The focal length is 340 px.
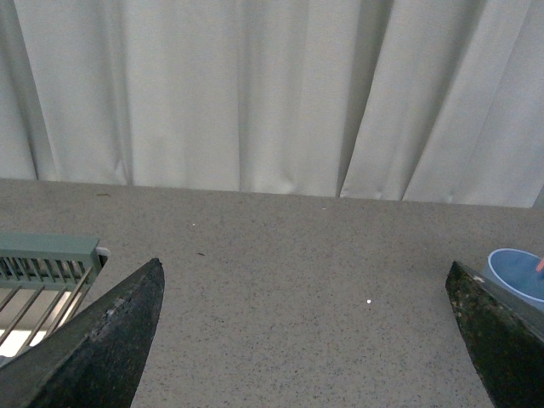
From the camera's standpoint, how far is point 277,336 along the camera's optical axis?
400 millimetres

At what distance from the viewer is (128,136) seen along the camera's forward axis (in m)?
0.64

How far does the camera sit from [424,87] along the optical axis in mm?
569

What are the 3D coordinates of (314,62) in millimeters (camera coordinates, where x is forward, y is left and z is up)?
(544, -70, 236)

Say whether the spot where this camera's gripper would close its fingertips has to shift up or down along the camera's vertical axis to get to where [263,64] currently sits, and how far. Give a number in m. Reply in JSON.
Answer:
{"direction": "up", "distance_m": 0.260}

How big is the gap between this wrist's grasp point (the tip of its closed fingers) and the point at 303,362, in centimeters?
31.1

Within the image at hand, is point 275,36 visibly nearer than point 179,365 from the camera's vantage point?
No

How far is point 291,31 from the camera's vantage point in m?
0.53

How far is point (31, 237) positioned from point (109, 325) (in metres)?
0.54

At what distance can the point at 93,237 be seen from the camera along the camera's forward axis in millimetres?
507

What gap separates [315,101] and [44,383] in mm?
575

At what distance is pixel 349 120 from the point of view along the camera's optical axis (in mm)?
607

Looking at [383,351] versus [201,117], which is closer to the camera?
[383,351]

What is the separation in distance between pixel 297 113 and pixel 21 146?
519mm

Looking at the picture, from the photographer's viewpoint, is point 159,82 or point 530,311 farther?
point 159,82

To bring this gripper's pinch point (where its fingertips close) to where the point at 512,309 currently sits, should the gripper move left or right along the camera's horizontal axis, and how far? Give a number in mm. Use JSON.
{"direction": "right", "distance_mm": 45}

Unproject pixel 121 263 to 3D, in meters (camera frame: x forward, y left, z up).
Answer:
(0.490, 0.217, -0.078)

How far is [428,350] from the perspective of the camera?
39.7 cm

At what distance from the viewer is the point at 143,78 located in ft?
1.86

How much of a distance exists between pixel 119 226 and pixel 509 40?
0.68m

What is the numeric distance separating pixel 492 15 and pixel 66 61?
66.3 centimetres

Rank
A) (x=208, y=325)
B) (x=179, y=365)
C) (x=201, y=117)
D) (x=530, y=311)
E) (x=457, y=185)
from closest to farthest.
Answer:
(x=530, y=311) < (x=179, y=365) < (x=208, y=325) < (x=201, y=117) < (x=457, y=185)

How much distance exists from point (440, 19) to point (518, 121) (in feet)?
0.75

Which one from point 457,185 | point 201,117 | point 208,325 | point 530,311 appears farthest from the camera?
point 457,185

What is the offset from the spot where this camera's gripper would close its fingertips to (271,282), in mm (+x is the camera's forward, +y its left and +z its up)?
(370, 9, -81)

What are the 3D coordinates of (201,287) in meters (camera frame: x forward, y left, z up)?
(0.456, 0.094, -0.106)

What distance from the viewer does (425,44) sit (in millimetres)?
529
